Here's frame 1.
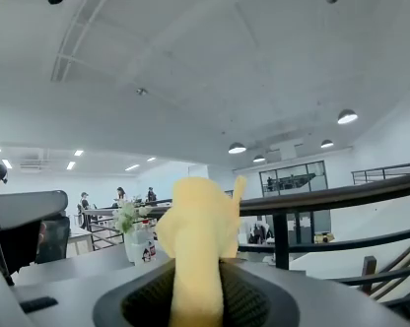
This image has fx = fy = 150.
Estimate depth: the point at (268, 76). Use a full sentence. From the viewpoint of this photo, the point at (268, 76) is 10 feet away.
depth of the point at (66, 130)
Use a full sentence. The camera sees the point at (66, 130) at a depth of 7 feet.
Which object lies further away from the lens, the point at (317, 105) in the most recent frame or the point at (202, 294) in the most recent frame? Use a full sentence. Comparing the point at (202, 294) in the most recent frame and the point at (317, 105) in the most recent frame, the more distant object is the point at (317, 105) in the most recent frame.
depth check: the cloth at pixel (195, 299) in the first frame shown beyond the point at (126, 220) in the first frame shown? no
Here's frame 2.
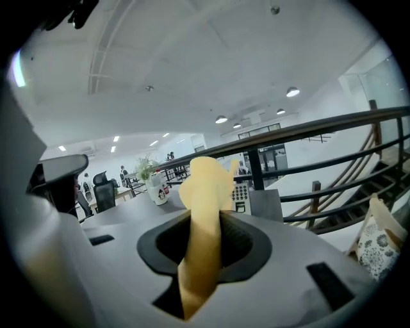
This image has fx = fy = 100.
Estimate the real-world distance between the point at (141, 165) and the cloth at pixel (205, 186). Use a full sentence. The real-world distance between the point at (141, 165) and the cloth at pixel (205, 186) is approximately 2 feet.
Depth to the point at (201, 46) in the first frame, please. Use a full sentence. The camera sees the point at (201, 46) in the first frame at a depth of 8 feet.
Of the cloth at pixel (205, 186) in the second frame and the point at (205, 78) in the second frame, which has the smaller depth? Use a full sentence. Looking at the cloth at pixel (205, 186) in the second frame and the point at (205, 78) in the second frame, what sits nearer the lens is the cloth at pixel (205, 186) in the second frame.
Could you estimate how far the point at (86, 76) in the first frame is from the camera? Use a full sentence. The point at (86, 76) in the first frame sits 7 feet from the camera.
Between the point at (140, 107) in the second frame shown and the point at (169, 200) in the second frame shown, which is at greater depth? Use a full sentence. Given the point at (140, 107) in the second frame shown and the point at (169, 200) in the second frame shown, the farther one from the lens is the point at (140, 107) in the second frame shown.
